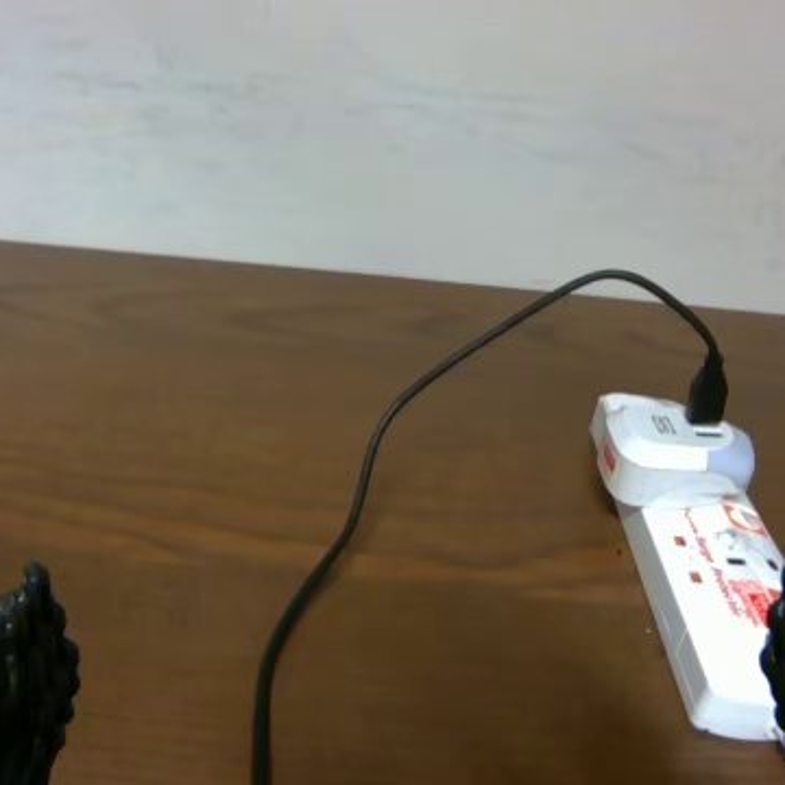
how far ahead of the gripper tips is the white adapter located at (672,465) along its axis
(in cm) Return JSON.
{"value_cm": 21.6}
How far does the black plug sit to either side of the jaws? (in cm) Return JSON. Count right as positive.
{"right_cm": 14.2}
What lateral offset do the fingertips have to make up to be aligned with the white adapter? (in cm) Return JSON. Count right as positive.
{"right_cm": 12.3}
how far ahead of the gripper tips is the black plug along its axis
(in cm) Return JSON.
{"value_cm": 23.8}
